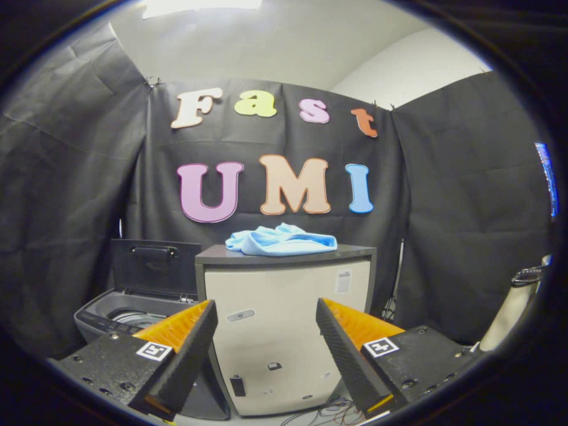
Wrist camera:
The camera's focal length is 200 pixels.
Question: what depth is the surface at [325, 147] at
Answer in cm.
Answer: Roughly 100.0 centimetres.

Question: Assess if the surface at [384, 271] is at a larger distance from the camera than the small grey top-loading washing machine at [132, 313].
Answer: Yes

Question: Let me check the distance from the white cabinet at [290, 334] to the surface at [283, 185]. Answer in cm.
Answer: Approximately 70.6 centimetres.

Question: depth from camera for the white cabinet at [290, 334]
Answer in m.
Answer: About 0.348 metres from the camera.

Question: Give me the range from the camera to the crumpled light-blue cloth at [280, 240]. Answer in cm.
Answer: The crumpled light-blue cloth at [280, 240] sits about 41.0 centimetres away.

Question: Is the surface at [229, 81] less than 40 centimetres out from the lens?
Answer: No

